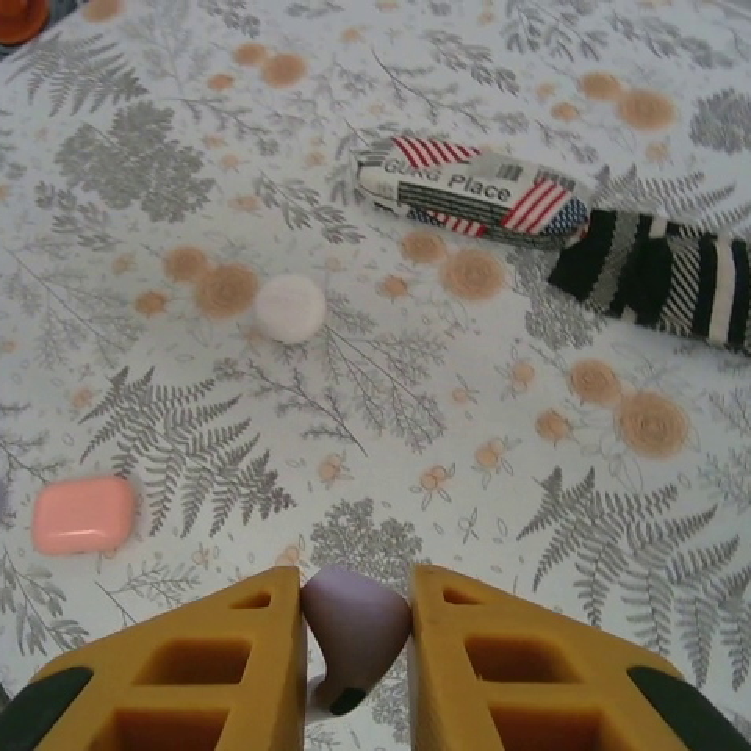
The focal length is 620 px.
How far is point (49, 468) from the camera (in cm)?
39.9
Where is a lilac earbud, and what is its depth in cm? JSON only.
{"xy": [357, 626], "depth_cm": 8.3}
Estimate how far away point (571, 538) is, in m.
0.342
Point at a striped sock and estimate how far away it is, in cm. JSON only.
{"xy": [704, 291], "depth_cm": 37.7}
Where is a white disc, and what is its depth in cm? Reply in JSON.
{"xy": [288, 305], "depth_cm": 40.5}
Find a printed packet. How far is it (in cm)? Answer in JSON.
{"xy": [477, 193], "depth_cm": 40.6}
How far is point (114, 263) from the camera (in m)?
0.463
